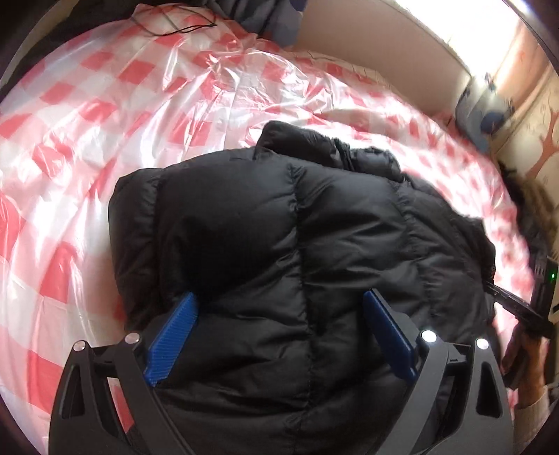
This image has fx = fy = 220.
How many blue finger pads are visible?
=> There are two blue pads visible.
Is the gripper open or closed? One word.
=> Open
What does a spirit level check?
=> It checks whether a surface is perfectly horizontal or vertical.
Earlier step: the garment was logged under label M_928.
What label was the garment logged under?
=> M_928
Can you tell me whether point 384,156 or point 414,145 is closer to the camera?
=> point 384,156
Are the camera and the red-and-white checked plastic sheet at 216,81 less than 720 mm apart? (yes/no)
=> Yes.
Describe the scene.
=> A black, quilted puffy garment lies spread on a shiny red-and-white checked covering. Gripper fingers with blue pads reach in from the bottom, and part of another gripper and a person's hand show at the right edge.
Depth-wise, which is further back, the black puffer jacket at 296,252 or point 443,355?
=> black puffer jacket at 296,252
